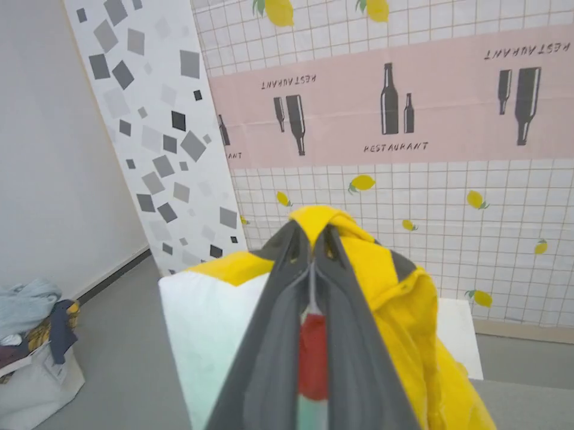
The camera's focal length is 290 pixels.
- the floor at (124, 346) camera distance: 120 cm
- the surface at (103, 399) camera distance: 100 cm
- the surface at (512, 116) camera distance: 66 cm
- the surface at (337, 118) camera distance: 81 cm
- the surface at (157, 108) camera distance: 101 cm
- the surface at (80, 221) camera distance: 143 cm
